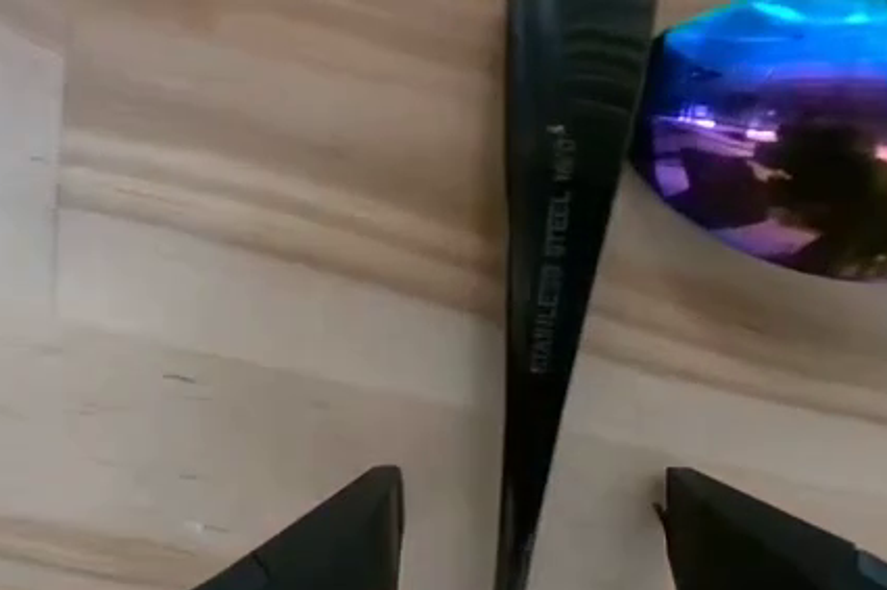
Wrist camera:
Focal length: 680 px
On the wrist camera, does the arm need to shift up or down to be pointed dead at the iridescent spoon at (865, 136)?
up
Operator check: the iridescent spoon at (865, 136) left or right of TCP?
right
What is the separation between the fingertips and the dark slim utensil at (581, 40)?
0.065 metres
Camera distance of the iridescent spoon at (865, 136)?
0.083 metres
